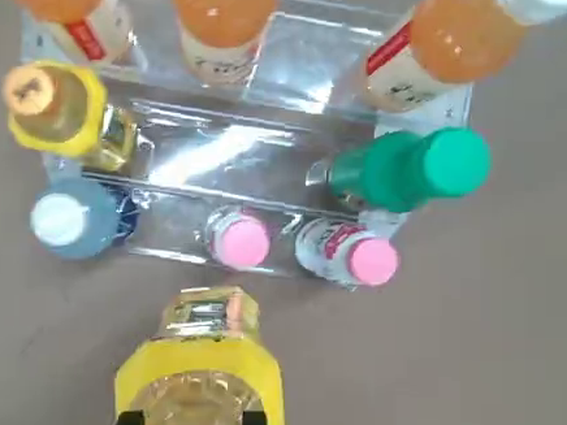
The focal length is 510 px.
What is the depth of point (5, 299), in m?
0.603
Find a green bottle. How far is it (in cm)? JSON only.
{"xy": [402, 169], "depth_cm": 35.7}
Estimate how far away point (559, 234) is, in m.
0.623
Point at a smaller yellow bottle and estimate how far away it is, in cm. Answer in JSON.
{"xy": [61, 113], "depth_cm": 30.5}
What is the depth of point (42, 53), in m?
0.366
